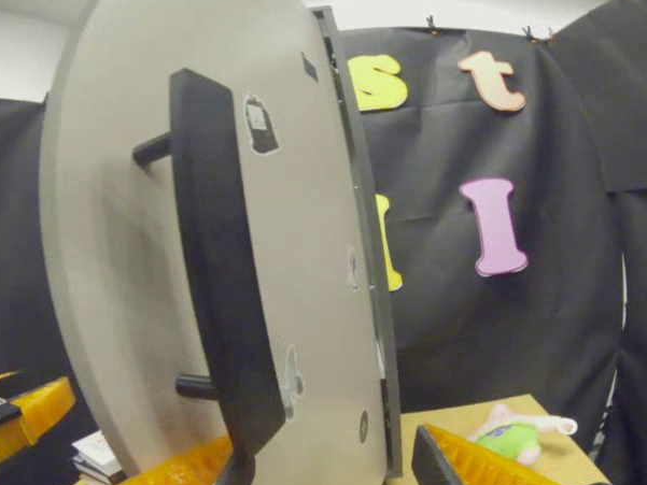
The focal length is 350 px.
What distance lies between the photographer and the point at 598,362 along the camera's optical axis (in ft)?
2.60

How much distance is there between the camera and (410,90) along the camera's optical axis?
1062 millimetres

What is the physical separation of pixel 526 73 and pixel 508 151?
402 millimetres

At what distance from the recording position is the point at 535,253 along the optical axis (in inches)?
35.55

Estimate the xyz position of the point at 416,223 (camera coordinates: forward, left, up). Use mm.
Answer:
(1013, -275, 71)

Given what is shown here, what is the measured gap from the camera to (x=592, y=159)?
2.815 ft

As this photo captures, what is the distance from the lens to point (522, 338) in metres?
0.89

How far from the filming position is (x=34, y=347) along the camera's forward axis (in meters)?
0.43

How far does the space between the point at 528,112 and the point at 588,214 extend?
0.43 metres

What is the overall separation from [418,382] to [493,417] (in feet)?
1.08

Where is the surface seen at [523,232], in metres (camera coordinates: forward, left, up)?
(0.922, -0.597, 0.057)

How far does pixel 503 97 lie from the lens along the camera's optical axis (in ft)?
3.21

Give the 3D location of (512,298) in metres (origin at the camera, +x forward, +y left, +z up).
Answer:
(0.909, -0.564, -0.167)

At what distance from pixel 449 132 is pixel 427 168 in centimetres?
16.4

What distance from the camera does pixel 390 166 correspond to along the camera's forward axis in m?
1.05

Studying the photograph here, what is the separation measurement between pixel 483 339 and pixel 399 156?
2.247ft

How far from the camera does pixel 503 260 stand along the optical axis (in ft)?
3.05

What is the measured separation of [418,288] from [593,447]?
102.8 centimetres

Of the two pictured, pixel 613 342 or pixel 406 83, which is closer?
pixel 613 342
